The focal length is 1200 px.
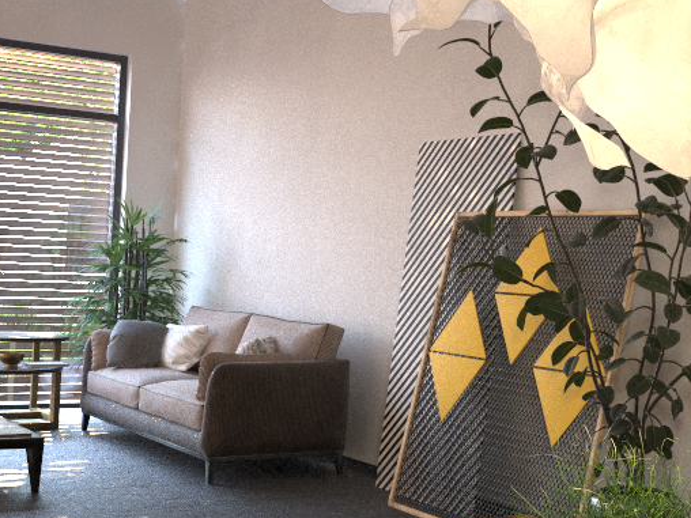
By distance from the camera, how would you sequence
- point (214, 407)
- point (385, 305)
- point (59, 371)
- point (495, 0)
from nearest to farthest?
point (495, 0) < point (214, 407) < point (385, 305) < point (59, 371)

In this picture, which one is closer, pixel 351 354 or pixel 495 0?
pixel 495 0

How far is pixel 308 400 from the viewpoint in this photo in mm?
7159

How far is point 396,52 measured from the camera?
1.97 m

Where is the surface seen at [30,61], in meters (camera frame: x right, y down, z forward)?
(-2.50, -1.58, 9.87)

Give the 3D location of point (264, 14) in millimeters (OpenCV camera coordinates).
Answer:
(-594, -1817, 9010)

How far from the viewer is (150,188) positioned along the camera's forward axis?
1021 centimetres

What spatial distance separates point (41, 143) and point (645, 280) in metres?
6.57

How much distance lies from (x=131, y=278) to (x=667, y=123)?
7759 millimetres

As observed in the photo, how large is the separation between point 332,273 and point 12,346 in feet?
10.6

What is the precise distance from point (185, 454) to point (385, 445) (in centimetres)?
158

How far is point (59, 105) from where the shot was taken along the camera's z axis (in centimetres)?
1000

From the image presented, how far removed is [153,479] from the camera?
23.0 ft

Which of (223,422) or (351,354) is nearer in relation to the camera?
(223,422)

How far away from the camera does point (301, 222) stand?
8366mm

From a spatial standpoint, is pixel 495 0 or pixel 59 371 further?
pixel 59 371

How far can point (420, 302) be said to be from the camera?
686 cm

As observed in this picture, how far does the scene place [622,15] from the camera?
1.64m

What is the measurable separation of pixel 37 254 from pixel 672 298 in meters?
6.54

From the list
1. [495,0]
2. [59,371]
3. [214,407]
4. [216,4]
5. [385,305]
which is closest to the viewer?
[495,0]

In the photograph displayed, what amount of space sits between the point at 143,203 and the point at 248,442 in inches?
146

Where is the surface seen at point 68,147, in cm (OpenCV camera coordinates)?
(-224, -91, 1004)

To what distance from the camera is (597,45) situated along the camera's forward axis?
1.66m
